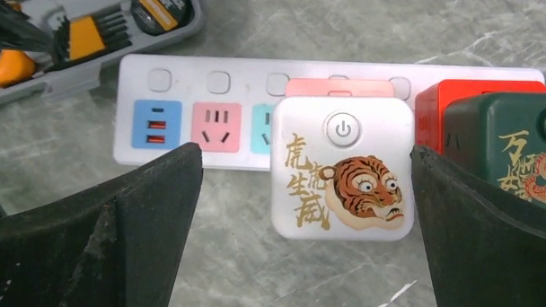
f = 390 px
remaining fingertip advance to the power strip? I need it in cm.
9.6
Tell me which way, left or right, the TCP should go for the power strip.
left
